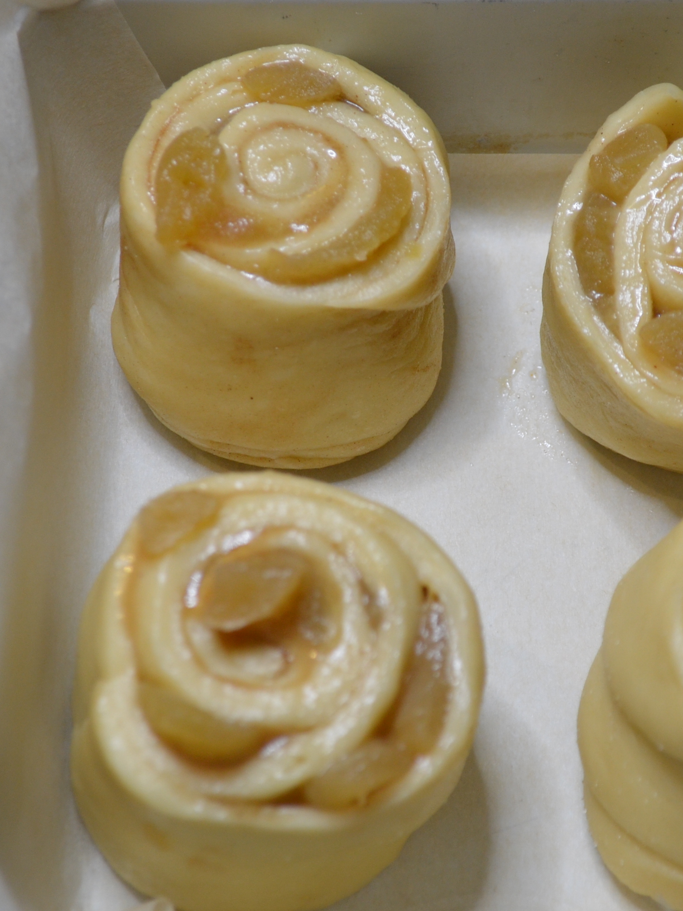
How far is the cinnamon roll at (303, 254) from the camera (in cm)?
52.1
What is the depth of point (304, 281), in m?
0.49
